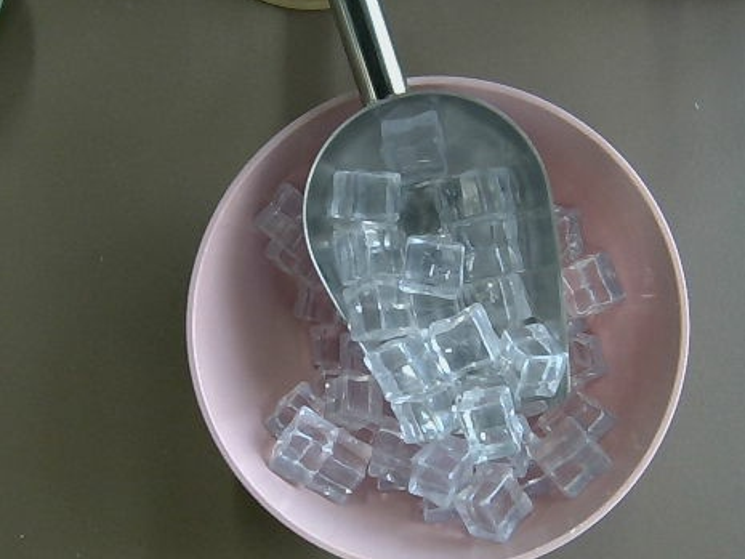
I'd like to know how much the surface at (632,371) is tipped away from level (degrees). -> About 78 deg.
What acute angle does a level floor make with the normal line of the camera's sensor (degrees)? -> About 82 deg.
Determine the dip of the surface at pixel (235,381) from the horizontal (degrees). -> About 75 deg.
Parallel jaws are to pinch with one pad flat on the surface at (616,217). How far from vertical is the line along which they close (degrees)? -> About 79 deg.
